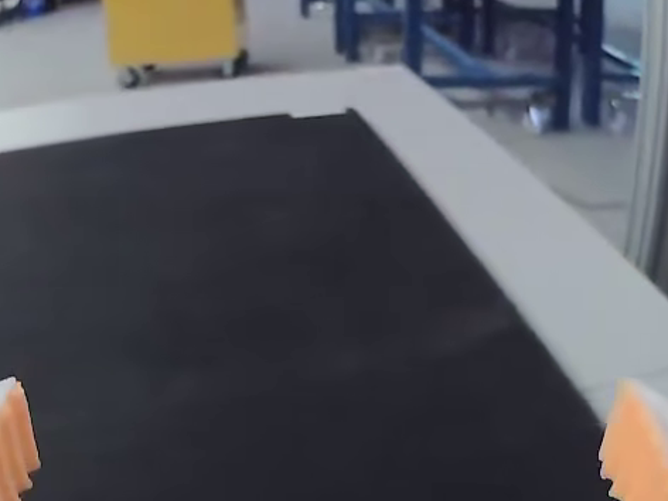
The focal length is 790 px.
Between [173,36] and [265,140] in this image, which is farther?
[173,36]

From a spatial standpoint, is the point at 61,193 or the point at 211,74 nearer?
the point at 61,193

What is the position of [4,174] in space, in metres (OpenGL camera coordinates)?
(-0.362, 0.087, -0.792)

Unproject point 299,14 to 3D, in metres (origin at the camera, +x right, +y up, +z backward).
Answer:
(-0.259, 1.835, -5.810)

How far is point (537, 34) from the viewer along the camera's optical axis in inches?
187.69

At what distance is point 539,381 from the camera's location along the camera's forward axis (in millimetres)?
441

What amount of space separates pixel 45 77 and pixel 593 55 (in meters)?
3.29

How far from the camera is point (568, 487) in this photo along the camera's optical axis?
359mm

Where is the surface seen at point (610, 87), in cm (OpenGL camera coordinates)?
(136.7, 81.7, -354.5)

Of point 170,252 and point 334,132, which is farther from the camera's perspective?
point 334,132

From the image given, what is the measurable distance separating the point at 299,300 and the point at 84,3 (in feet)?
24.56

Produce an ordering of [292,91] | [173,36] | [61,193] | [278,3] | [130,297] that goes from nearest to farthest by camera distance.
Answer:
1. [130,297]
2. [61,193]
3. [292,91]
4. [173,36]
5. [278,3]

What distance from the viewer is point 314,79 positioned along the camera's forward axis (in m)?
1.09

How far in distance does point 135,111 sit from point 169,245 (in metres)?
0.44

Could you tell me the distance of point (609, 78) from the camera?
3.21m

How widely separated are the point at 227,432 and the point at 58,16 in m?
7.09

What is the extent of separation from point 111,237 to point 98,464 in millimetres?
284

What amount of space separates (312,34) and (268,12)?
1068mm

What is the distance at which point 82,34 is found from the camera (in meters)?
5.68

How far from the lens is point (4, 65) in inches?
195.78

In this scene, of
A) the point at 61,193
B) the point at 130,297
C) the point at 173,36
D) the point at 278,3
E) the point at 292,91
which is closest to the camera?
the point at 130,297

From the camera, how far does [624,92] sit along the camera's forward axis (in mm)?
3496

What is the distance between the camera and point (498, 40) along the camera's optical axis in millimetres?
4620
